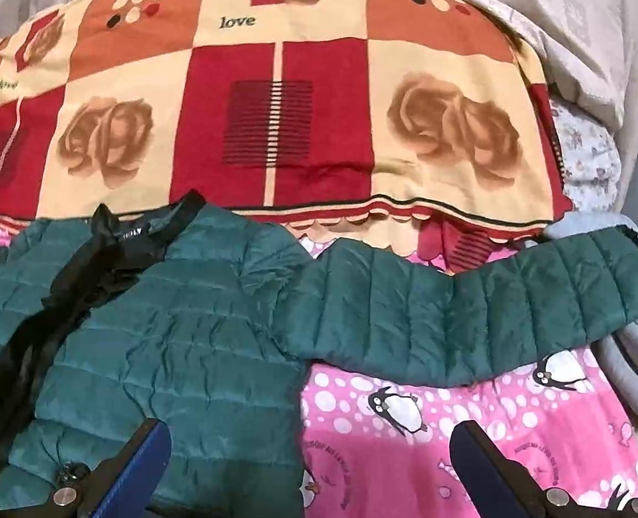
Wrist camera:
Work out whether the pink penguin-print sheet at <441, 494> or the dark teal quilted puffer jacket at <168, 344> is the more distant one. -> the dark teal quilted puffer jacket
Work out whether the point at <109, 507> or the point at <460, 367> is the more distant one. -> the point at <460, 367>
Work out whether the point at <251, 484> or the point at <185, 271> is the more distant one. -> the point at <185, 271>
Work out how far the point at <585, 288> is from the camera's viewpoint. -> 25.4 centimetres
